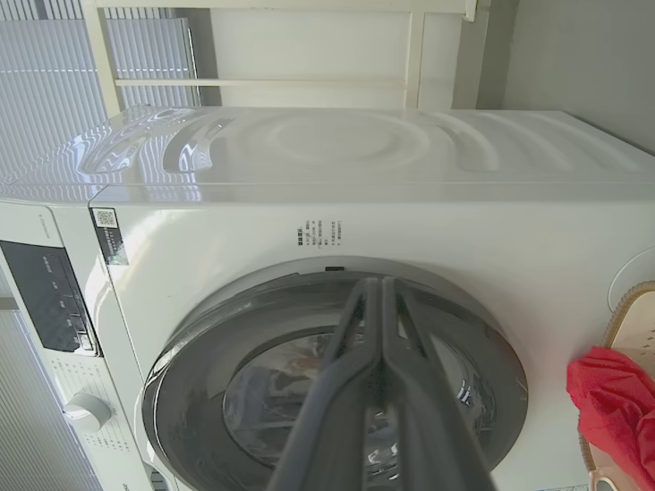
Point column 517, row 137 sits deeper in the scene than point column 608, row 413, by 0.138 meters.
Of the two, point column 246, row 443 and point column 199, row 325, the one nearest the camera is point column 199, row 325.
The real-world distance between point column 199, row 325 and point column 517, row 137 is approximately 0.441 meters.
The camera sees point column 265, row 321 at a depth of 0.439 meters.
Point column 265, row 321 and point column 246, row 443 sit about 0.249 meters from each other.
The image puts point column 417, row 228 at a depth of 0.415 meters.
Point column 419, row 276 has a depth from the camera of 0.427 meters.
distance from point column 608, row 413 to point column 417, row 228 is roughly 0.258 meters
